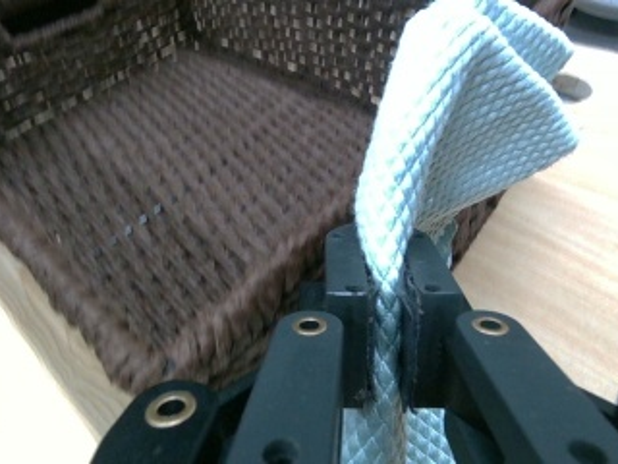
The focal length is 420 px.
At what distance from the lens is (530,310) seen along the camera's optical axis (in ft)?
0.70

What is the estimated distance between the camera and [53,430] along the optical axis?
0.21m

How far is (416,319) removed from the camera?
3.02 inches

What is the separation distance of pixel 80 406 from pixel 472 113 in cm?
22.6

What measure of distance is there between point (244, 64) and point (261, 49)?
0.094 ft

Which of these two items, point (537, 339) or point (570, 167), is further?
point (570, 167)

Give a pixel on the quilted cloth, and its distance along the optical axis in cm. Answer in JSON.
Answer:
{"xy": [470, 107], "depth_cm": 10.6}

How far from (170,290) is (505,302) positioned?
0.19m

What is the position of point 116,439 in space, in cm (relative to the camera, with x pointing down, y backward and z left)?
(2.6, -5.4, 2.4)

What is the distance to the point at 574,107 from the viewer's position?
0.33 meters

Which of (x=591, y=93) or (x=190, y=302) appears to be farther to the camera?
(x=591, y=93)

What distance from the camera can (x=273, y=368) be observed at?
0.199 ft

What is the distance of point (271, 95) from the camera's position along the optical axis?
0.38 meters

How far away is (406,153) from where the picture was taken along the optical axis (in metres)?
0.09

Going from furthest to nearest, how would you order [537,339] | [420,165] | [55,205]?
1. [55,205]
2. [537,339]
3. [420,165]

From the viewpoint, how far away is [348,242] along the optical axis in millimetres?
96

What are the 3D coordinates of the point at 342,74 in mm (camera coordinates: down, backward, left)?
(-130, -345, -29)

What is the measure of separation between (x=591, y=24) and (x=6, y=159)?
2.04 m

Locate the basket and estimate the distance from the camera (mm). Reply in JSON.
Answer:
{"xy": [122, 194], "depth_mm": 319}
